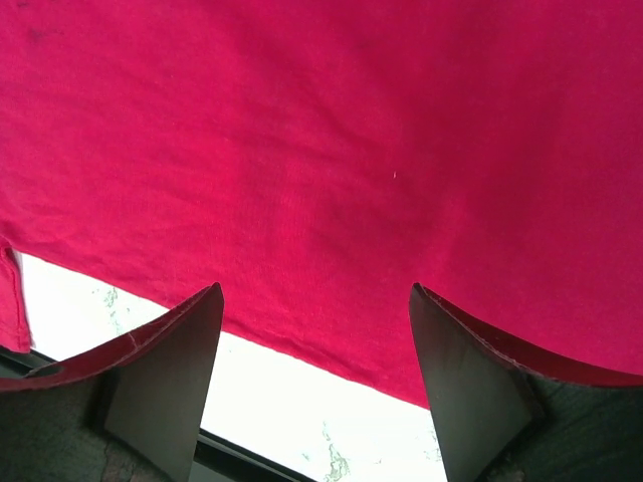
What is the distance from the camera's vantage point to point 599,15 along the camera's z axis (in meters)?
0.131

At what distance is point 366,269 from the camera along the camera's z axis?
0.188m

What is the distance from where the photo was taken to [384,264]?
0.605 ft

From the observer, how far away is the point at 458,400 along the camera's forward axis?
0.098 metres

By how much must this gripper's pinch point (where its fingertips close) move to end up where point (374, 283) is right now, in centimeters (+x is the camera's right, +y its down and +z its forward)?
(2.8, -0.1, 4.0)

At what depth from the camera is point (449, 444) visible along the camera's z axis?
0.106 meters

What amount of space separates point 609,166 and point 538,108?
34mm

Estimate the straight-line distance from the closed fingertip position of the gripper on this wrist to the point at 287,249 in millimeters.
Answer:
53

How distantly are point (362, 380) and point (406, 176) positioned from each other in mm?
113

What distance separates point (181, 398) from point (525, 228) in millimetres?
142

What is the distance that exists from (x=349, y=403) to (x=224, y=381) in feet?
0.267

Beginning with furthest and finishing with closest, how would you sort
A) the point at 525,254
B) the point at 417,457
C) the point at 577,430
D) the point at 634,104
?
the point at 417,457, the point at 525,254, the point at 634,104, the point at 577,430

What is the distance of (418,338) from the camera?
0.455ft

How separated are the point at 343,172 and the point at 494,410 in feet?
0.392

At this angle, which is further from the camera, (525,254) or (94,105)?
(94,105)

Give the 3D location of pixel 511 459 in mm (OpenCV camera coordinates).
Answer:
(36, 40, 72)

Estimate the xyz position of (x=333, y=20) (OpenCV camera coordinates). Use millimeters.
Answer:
(5, -89, 156)

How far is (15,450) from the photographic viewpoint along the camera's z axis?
0.176ft

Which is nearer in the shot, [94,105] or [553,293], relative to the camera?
[553,293]

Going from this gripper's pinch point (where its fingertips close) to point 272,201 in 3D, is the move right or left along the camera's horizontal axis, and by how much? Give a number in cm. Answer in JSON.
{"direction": "left", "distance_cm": 2.1}

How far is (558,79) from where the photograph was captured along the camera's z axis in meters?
0.140

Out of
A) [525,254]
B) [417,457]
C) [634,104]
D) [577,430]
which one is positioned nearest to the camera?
[577,430]

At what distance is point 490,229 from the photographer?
164 millimetres

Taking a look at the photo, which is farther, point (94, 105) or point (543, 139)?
point (94, 105)

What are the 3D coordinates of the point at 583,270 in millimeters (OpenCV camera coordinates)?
(107, 12, 158)

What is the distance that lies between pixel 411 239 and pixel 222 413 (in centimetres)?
17.7

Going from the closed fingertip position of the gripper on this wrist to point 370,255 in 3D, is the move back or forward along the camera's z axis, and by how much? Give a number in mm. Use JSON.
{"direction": "forward", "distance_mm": 36}
